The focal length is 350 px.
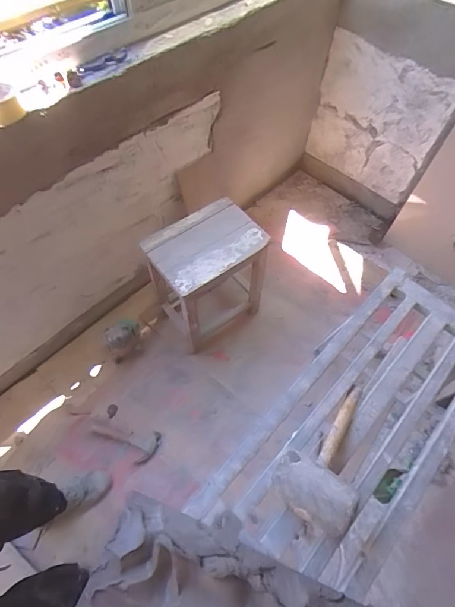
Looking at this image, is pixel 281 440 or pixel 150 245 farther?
pixel 150 245

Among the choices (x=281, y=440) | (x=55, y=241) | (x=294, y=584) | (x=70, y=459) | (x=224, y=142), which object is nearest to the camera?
(x=294, y=584)

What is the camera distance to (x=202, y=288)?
41.27 inches

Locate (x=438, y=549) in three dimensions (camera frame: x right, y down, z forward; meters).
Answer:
(0.619, 0.720, 1.037)

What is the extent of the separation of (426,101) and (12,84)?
132.3 centimetres

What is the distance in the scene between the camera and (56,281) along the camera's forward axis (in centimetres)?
108.6

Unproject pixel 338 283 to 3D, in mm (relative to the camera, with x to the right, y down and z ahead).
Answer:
(479, -86, 1523)

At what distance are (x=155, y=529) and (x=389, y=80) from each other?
62.46 inches

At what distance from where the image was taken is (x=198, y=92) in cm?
100.8

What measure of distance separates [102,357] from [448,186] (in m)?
1.49

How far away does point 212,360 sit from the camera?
4.358 ft

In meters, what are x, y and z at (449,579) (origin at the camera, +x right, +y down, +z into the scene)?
(0.628, 0.782, 1.001)

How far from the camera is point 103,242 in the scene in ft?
3.78

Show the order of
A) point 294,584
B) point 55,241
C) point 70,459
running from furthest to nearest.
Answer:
point 70,459
point 55,241
point 294,584

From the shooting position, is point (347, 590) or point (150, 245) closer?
point (347, 590)

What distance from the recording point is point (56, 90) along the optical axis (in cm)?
77.1

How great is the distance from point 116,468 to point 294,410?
29.82 inches

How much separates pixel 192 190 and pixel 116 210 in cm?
46.1

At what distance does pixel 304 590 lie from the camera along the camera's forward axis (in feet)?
1.70

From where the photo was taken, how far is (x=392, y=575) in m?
1.05

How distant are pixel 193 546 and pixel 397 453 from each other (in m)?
0.39

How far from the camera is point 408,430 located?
2.182 ft

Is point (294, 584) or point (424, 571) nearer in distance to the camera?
point (294, 584)
